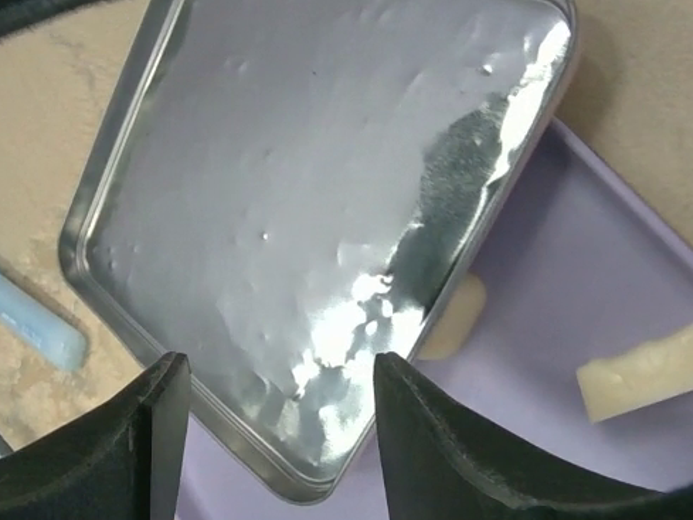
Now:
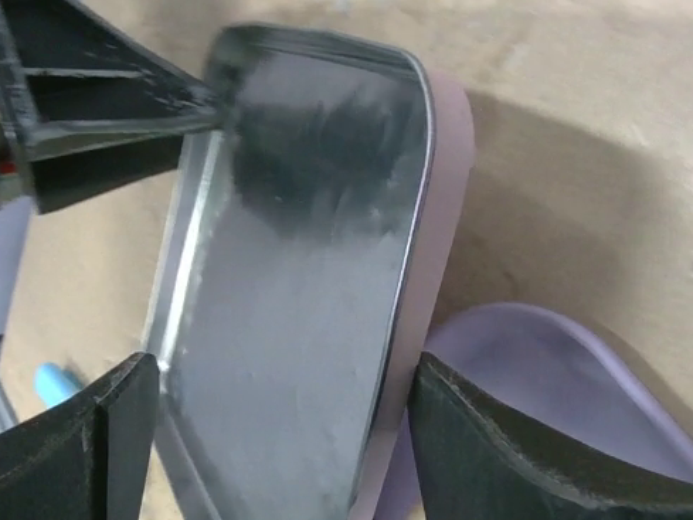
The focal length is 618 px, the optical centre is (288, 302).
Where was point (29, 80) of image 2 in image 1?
out of view
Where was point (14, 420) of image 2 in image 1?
out of view
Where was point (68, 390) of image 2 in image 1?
out of view
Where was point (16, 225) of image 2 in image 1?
out of view
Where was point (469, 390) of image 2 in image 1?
on the gripper
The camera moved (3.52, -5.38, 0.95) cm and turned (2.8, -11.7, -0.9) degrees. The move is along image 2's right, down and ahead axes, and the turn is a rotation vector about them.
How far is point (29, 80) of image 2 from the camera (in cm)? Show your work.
Same point in image 1: out of view, so can't triangulate
Depth ~ 21.2 cm
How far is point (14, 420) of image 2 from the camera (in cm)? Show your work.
Same point in image 1: out of view, so can't triangulate
Depth ~ 47.0 cm
